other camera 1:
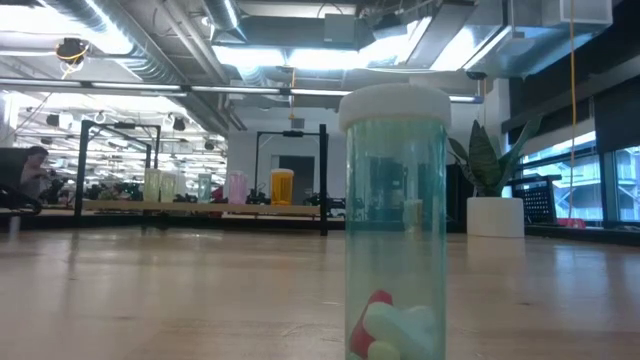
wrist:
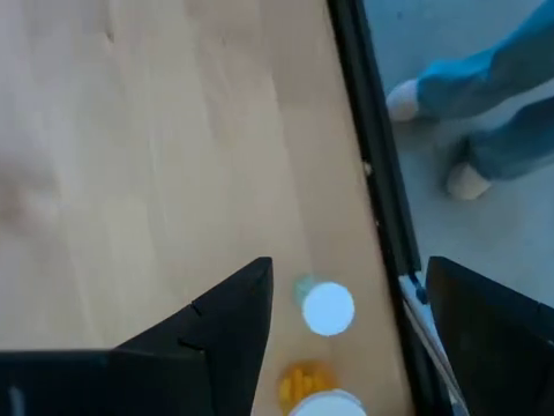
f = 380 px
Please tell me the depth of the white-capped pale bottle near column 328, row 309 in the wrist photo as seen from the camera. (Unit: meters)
around 0.185 meters
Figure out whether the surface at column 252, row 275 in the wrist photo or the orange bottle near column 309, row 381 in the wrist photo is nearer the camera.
the surface at column 252, row 275 in the wrist photo
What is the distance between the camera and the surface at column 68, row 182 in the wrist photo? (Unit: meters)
around 0.238 meters
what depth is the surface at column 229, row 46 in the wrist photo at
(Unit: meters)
around 0.257 meters
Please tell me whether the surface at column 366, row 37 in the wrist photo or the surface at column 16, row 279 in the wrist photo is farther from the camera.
the surface at column 366, row 37 in the wrist photo
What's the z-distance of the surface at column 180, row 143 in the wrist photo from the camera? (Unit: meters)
around 0.247 meters
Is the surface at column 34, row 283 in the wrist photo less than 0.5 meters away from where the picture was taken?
yes
